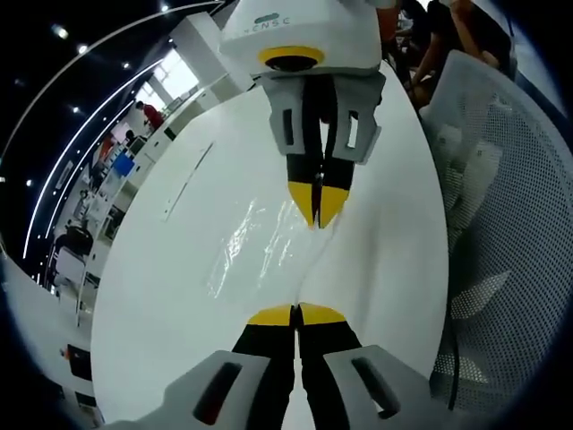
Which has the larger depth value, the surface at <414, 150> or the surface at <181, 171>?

The surface at <181, 171>.

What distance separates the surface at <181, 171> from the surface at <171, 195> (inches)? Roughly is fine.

approx 4 inches

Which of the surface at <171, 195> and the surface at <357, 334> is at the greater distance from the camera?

I'd go with the surface at <171, 195>.

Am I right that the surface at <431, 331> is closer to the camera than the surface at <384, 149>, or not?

Yes

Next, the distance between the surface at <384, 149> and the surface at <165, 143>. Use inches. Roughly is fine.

I get 103 inches.

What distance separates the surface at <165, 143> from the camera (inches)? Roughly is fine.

Depth: 77 inches.

